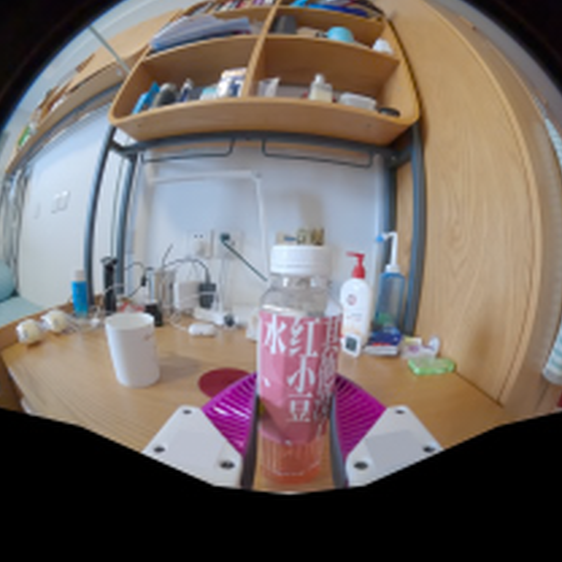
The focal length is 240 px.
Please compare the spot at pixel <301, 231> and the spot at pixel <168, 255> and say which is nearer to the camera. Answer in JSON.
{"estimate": "spot at pixel <301, 231>"}
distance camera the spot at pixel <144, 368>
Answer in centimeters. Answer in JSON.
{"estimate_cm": 25.6}
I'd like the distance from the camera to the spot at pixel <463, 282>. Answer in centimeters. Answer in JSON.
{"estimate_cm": 33.6}
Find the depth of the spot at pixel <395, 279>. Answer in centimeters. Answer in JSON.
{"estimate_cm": 57.6}
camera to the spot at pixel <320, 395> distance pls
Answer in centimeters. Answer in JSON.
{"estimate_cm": 11.1}
